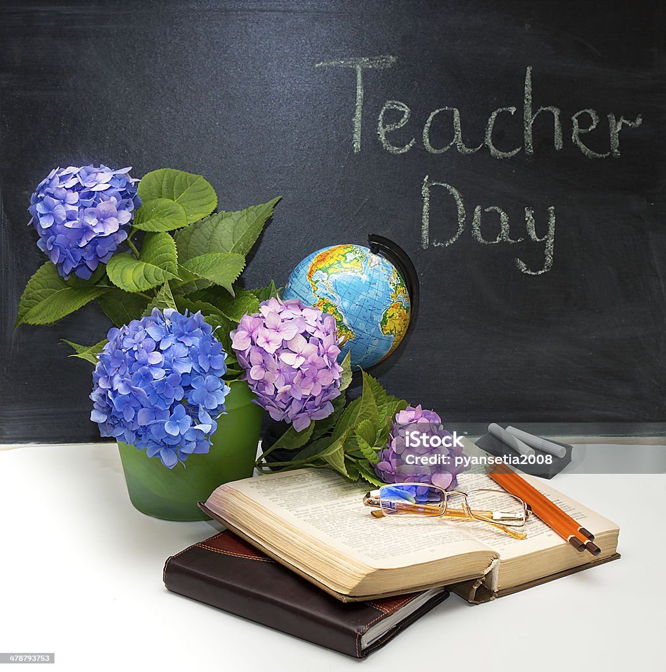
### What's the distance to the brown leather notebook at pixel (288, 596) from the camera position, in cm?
roughly 73.7 cm

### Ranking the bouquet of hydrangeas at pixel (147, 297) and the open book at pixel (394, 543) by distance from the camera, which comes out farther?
the bouquet of hydrangeas

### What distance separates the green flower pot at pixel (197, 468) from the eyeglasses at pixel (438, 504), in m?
roughly 0.193 m

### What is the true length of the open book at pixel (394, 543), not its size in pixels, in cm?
roughly 30.0 cm

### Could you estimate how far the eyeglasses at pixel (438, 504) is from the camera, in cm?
roughly 84.8 cm

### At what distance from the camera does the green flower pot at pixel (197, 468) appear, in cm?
roughly 87.3 cm

